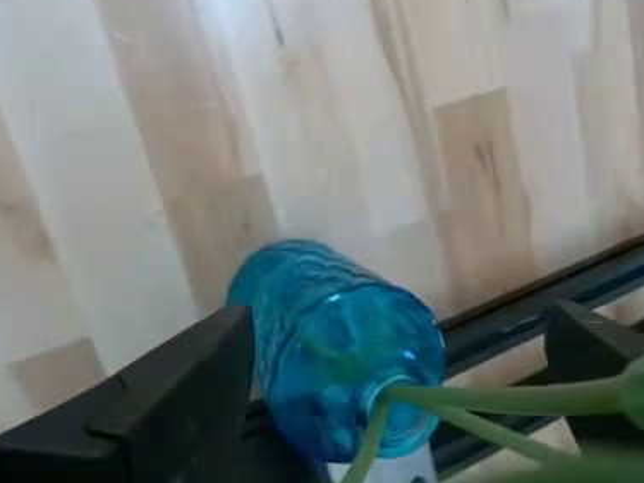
Estimate the camera's range to the spot at 74,114. -> Somewhere near 0.213 m.
Between the spot at 74,114 and the spot at 488,169, how far is it? -> About 0.192 m.
What's the distance between the spot at 352,90 and the spot at 553,133? -> Approximately 0.119 m.
Could you estimate how far the spot at 117,282 is from the camera? -> Roughly 0.231 m.
From this vantage point, how far off is the spot at 488,169? -> That's 0.281 m.
Is the spot at 553,133 in front of the spot at 352,90, as seen from the camera? Reply YES or NO. -> NO
